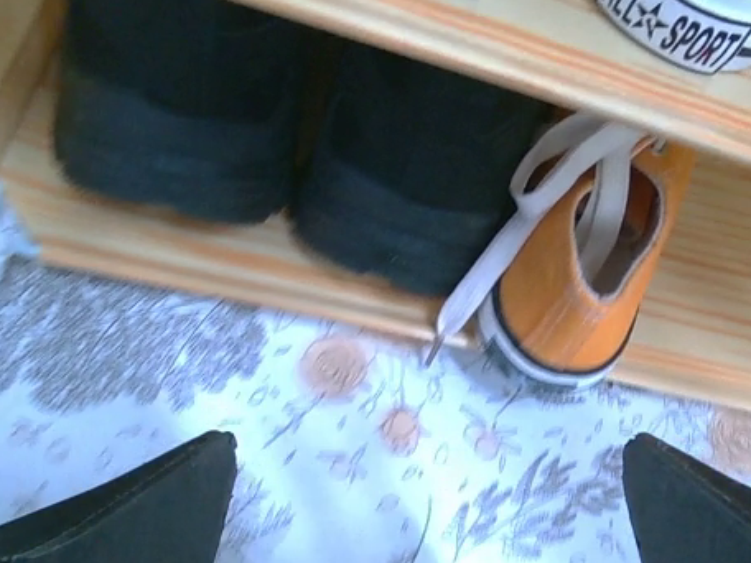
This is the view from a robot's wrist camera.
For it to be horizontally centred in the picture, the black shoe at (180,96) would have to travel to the right.
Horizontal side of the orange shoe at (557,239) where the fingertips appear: left
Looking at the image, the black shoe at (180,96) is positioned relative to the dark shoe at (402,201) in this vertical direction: up.
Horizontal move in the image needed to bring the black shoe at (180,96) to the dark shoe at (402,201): right.
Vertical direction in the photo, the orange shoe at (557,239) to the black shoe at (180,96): up.
